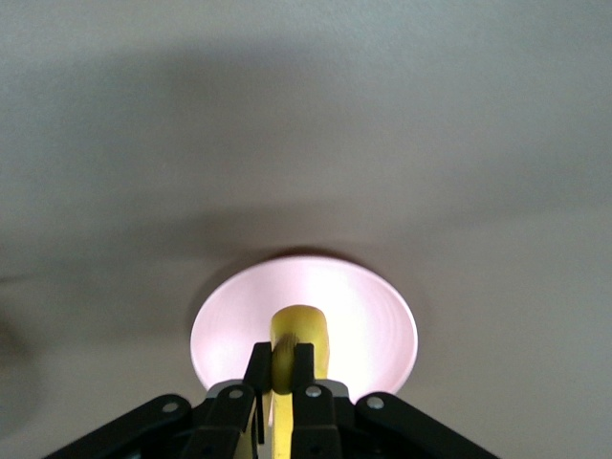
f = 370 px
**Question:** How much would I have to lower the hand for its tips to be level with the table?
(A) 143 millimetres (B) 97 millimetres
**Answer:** A

